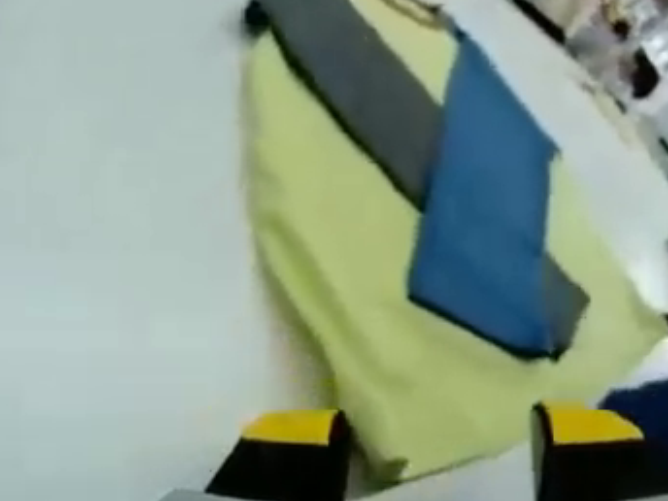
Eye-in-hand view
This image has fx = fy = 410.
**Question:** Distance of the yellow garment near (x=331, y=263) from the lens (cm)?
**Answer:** approx. 15.9 centimetres

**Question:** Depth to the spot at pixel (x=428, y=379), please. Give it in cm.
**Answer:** approx. 15.3 centimetres

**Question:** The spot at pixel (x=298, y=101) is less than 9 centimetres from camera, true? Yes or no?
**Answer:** no

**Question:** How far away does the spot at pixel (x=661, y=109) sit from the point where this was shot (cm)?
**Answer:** approx. 353.3 centimetres

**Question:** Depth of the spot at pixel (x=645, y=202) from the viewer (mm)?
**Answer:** approx. 644 millimetres

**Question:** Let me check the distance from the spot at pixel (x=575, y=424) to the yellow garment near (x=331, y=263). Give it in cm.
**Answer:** approx. 10.4 centimetres

